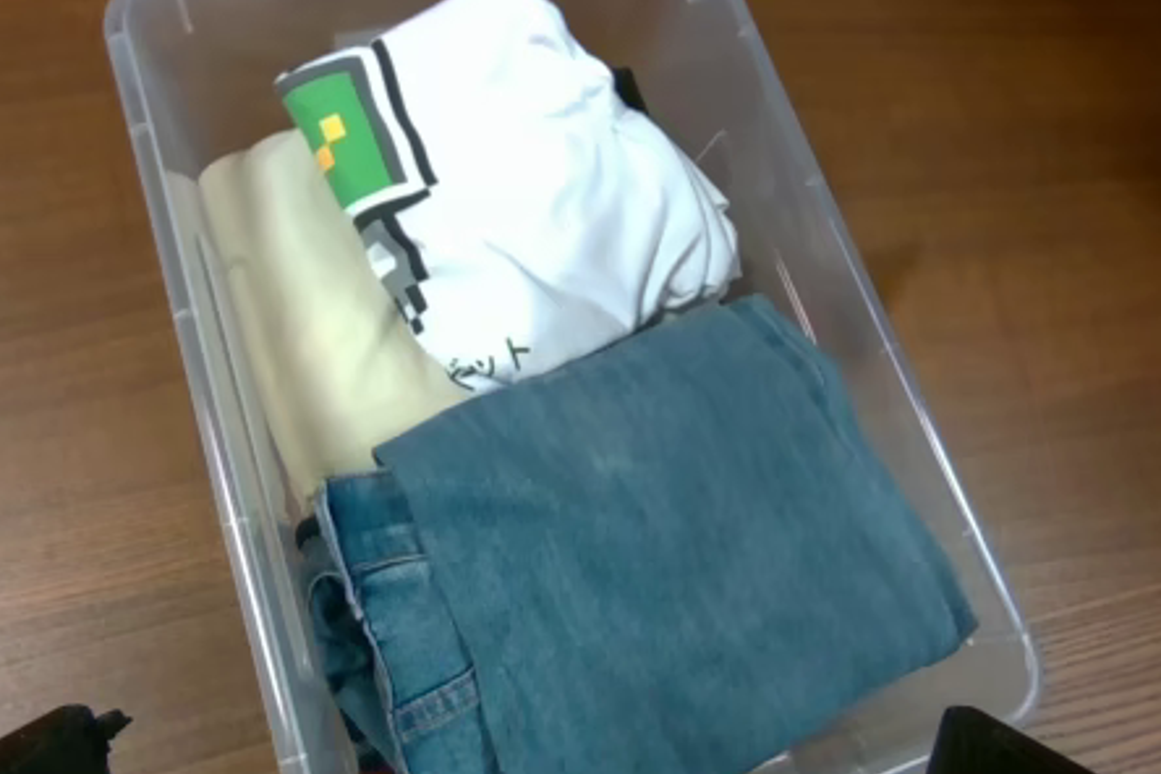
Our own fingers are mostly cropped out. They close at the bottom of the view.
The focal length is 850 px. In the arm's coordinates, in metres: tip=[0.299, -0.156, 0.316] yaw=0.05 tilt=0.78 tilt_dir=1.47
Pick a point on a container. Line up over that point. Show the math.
Container: pixel (205, 32)
Going straight down, the gripper lands at: (435, 729)
Offset right in the image ≈ -0.114 m
Offset up in the image ≈ 0.290 m
Image right, in the arm's axes = (cos(yaw), sin(yaw)) = (cos(0.05), sin(0.05)) = (0.999, 0.050)
Image up, in the arm's axes = (-sin(yaw), cos(yaw)) = (-0.050, 0.999)
Move = offset right × image right + offset up × image up = -0.114 × (0.999, 0.050) + 0.290 × (-0.050, 0.999) = (-0.128, 0.284) m
Goal = tip + move = (0.299, -0.156) + (-0.128, 0.284) = (0.171, 0.128) m
Length of the move = √((-0.128)² + 0.284²) = 0.312 m
Lined up before moving (within 0.02 m)? 0.312 ≥ 0.02, so no
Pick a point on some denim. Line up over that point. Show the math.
Denim: pixel (641, 563)
Going straight down, the gripper lands at: (435, 729)
Offset right in the image ≈ 0.075 m
Offset up in the image ≈ 0.061 m
Image right, in the arm's axes = (cos(yaw), sin(yaw)) = (cos(0.05), sin(0.05)) = (0.999, 0.050)
Image up, in the arm's axes = (-sin(yaw), cos(yaw)) = (-0.050, 0.999)
Move = offset right × image right + offset up × image up = 0.075 × (0.999, 0.050) + 0.061 × (-0.050, 0.999) = (0.072, 0.065) m
Goal = tip + move = (0.299, -0.156) + (0.072, 0.065) = (0.371, -0.091) m
Length of the move = √(0.072² + 0.065²) = 0.097 m
Lined up before moving (within 0.02 m)? 0.097 ≥ 0.02, so no
